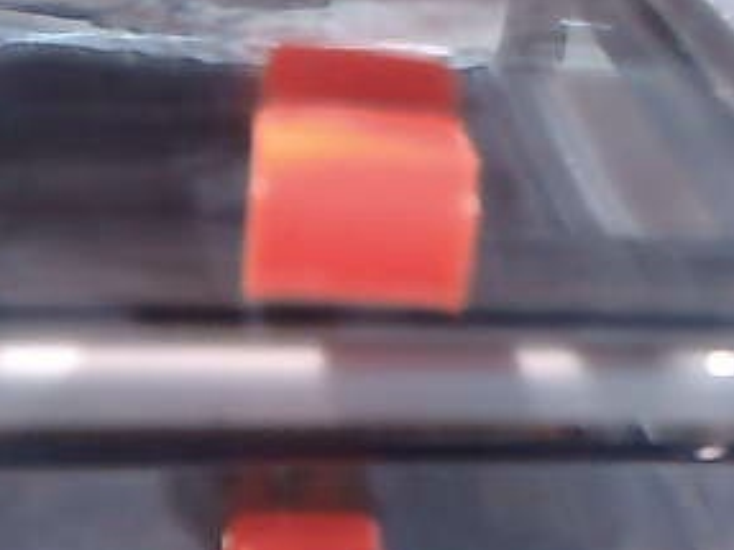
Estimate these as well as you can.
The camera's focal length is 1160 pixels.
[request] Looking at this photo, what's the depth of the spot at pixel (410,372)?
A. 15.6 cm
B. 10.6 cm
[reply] B
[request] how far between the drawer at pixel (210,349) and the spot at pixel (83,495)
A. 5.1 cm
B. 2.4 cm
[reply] B
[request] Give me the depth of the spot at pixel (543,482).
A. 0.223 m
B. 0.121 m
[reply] B
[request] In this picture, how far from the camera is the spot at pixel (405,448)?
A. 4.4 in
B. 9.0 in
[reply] A
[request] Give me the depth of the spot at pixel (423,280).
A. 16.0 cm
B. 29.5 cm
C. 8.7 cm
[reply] C
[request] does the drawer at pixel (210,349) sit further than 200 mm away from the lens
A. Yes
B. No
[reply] B
